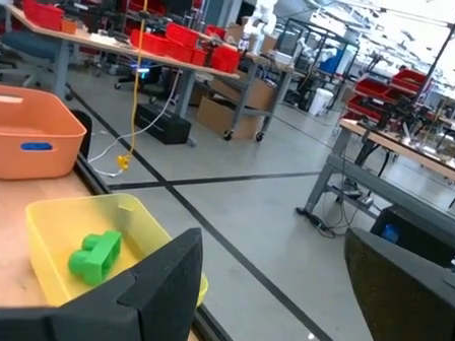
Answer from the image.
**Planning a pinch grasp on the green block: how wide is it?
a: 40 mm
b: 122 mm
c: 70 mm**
a: 40 mm

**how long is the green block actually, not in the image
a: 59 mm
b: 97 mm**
a: 59 mm

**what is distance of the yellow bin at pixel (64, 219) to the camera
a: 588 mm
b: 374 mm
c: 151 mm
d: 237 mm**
b: 374 mm

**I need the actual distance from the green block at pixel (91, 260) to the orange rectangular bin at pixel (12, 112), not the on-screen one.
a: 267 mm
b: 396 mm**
b: 396 mm

